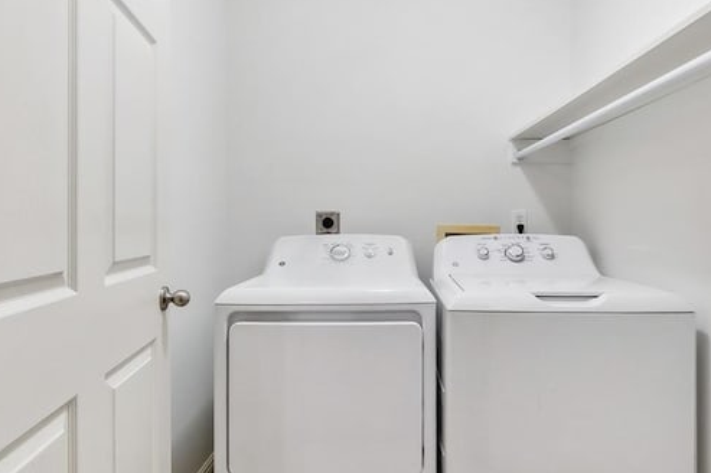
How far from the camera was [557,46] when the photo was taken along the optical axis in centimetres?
203

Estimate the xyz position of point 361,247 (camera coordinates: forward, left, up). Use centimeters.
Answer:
(183, -3, -4)

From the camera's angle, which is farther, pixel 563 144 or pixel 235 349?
pixel 563 144

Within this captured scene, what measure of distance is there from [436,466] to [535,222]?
1203 millimetres

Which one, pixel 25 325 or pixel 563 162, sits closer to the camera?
pixel 25 325

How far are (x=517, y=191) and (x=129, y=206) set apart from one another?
167 centimetres

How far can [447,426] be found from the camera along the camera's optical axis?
4.02ft

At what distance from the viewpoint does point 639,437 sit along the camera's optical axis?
3.82 feet

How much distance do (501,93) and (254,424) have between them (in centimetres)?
173

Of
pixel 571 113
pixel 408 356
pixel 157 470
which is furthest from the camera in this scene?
pixel 571 113

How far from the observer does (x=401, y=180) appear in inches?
82.2

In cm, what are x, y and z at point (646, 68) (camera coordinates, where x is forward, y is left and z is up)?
(107, -72, 42)

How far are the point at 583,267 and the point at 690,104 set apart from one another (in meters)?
0.67

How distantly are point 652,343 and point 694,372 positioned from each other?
0.42ft

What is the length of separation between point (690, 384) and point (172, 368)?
1578 millimetres

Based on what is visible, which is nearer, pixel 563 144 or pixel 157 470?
pixel 157 470

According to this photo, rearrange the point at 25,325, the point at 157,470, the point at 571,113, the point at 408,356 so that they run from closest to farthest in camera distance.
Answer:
1. the point at 25,325
2. the point at 157,470
3. the point at 408,356
4. the point at 571,113

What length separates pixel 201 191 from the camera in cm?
181

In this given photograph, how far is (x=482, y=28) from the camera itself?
2.05m

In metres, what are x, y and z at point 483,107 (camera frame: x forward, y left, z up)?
(2.06, -0.61, 0.61)

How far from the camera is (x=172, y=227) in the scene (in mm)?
1549

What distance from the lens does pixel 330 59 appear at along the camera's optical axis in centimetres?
209

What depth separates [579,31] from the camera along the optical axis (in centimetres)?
195
